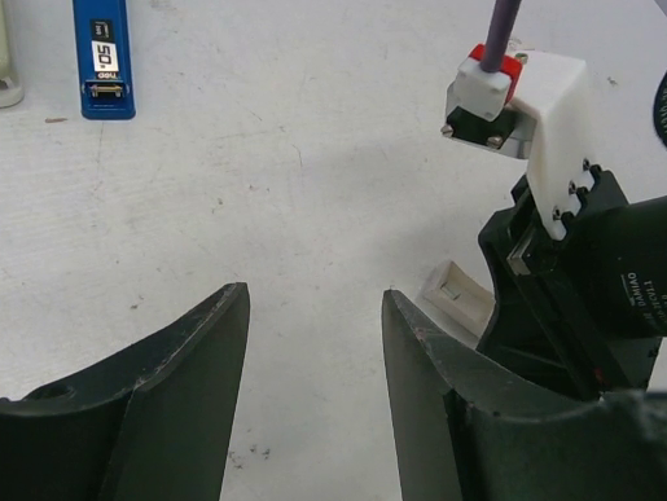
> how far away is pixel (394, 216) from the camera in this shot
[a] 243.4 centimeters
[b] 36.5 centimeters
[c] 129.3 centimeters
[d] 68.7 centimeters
[b] 36.5 centimeters
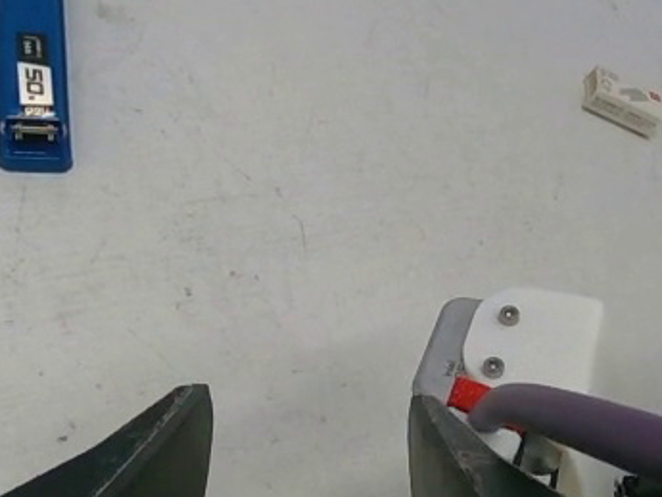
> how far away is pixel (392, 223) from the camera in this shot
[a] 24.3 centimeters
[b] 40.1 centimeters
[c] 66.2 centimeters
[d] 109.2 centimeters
[b] 40.1 centimeters
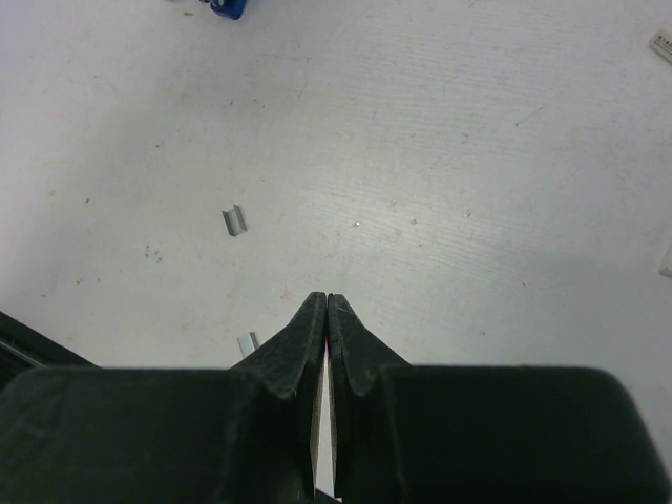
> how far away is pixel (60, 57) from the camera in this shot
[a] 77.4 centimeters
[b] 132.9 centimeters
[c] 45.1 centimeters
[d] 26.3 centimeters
[c] 45.1 centimeters
